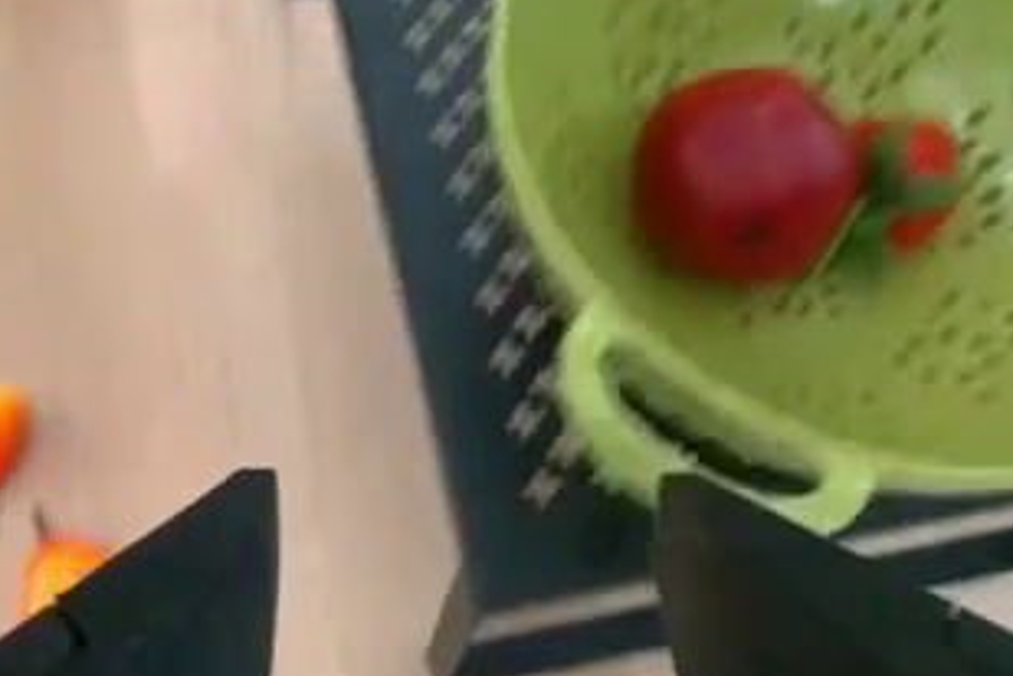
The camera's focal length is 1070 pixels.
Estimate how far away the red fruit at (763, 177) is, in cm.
22.3
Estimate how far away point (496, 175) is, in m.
0.272
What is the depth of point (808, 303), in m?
0.242
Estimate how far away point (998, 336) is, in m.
0.226
